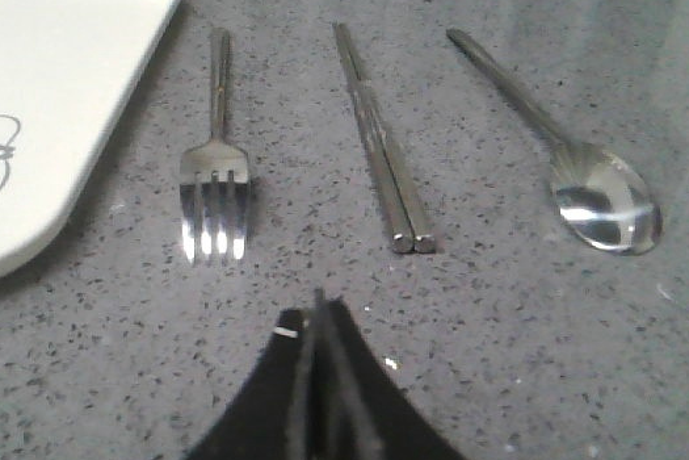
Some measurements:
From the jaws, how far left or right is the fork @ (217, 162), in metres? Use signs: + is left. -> 0.03
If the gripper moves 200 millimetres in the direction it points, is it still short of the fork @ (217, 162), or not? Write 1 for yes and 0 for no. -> 0
